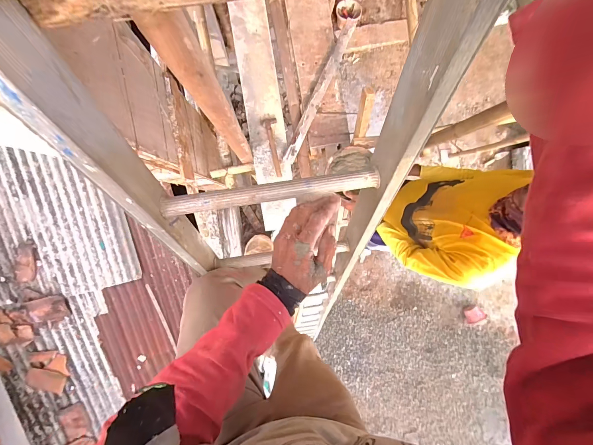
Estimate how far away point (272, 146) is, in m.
1.420
